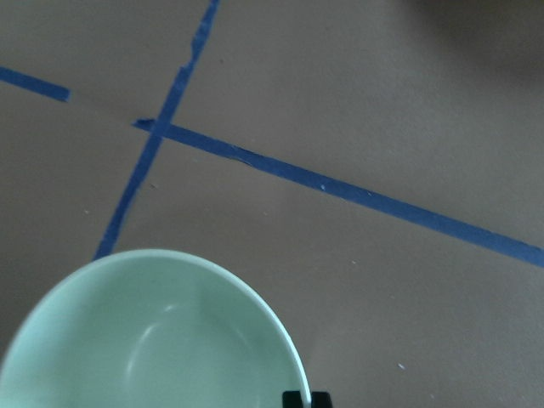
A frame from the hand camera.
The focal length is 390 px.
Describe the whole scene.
A smooth, pale green bowl sits in the lower left, partly cut off by the edge of the photo. Around it is a flat brownish-grey surface marked with strips of blue tape, and a small dark object shows at the bottom edge. The upper right corner is in shadow.
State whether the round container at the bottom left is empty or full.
It looks empty.
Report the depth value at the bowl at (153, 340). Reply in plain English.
The camera is separated from the bowl at (153, 340) by 20.9 centimetres.
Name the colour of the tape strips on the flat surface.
The tape strips are blue.
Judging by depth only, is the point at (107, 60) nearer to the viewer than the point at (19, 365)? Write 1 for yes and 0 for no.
0
